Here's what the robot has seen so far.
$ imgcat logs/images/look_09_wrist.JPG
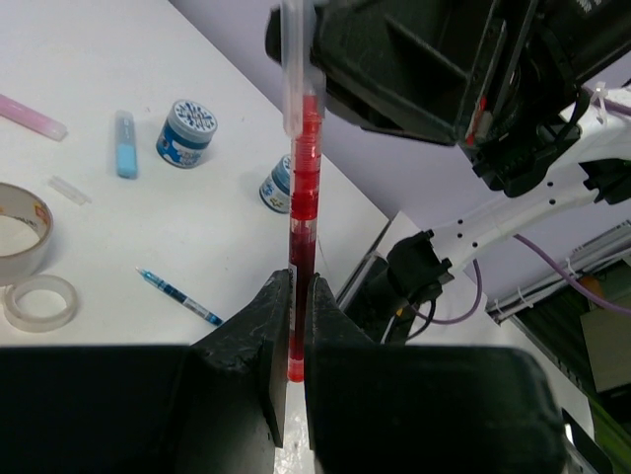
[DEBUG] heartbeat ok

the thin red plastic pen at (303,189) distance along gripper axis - 0.9 centimetres
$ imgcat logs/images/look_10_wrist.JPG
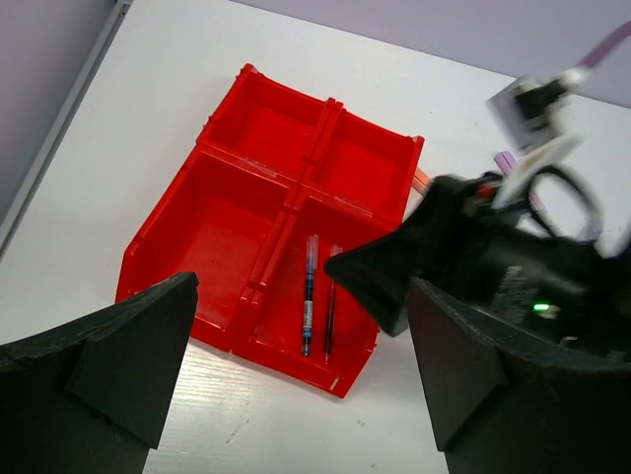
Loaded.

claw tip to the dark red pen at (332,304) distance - 29.6 centimetres
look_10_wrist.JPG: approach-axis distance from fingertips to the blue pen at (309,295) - 14.7 centimetres
